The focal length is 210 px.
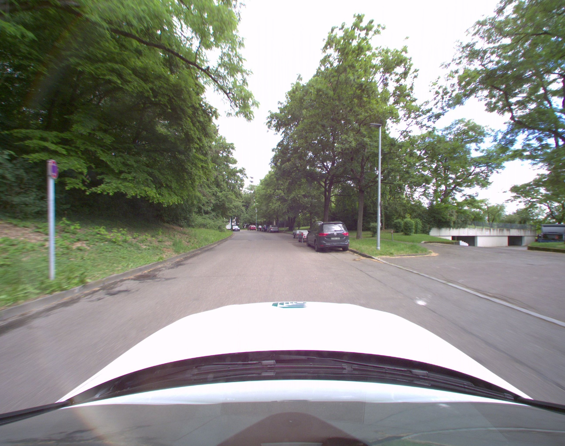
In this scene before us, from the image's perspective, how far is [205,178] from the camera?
49.1 feet

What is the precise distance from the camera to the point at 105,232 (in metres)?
8.01

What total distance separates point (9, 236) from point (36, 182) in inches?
115

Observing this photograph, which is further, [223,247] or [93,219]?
[223,247]

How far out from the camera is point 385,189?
2228cm

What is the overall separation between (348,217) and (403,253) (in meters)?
28.8

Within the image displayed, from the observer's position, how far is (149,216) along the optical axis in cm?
1447

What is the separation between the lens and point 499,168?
2731 centimetres

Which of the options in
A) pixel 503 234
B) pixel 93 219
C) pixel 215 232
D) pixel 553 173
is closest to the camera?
pixel 93 219

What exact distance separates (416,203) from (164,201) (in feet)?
105

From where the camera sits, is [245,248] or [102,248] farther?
[245,248]

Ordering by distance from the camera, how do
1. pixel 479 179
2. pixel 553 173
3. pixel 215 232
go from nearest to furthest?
pixel 553 173 < pixel 215 232 < pixel 479 179

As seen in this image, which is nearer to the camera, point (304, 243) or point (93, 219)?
point (93, 219)

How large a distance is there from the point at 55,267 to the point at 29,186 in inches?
217

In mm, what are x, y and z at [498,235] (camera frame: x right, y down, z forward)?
(36729, 2296, 36674)

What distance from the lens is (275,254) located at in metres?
10.5

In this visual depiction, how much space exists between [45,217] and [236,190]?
28343 mm

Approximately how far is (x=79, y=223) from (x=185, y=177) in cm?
586

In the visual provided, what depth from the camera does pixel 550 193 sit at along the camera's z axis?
1234 cm

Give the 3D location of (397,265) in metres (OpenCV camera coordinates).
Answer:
(3.77, 1.45, 7.15)

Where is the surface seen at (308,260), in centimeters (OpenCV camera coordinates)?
(90, 160, 879)

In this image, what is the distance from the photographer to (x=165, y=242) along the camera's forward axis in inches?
451

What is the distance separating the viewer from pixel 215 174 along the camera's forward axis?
13.9 meters
